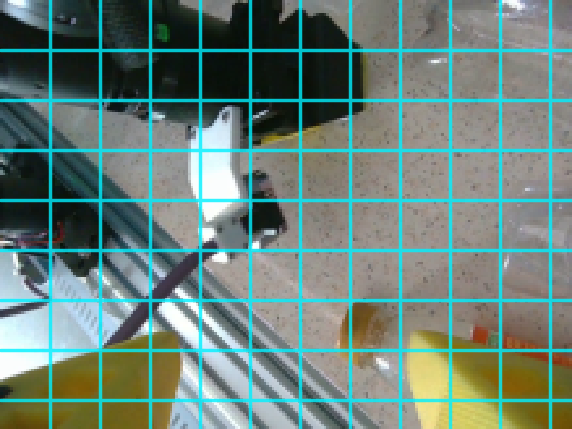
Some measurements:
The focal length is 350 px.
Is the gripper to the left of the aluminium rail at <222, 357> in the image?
nope
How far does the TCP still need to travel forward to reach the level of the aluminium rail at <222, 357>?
6.1 in
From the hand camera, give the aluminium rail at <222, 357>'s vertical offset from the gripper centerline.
down: 7.0 in
